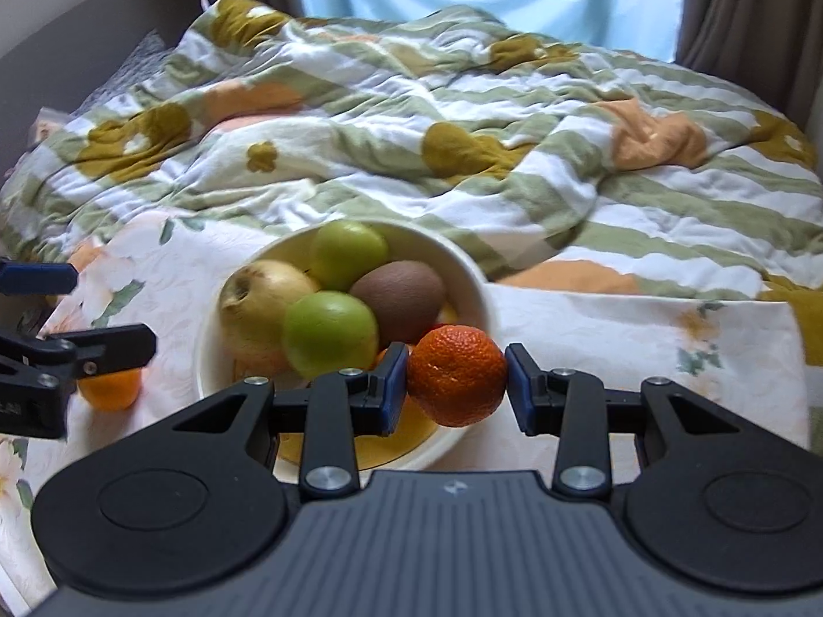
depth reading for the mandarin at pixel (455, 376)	0.12 m
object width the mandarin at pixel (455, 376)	0.03 m
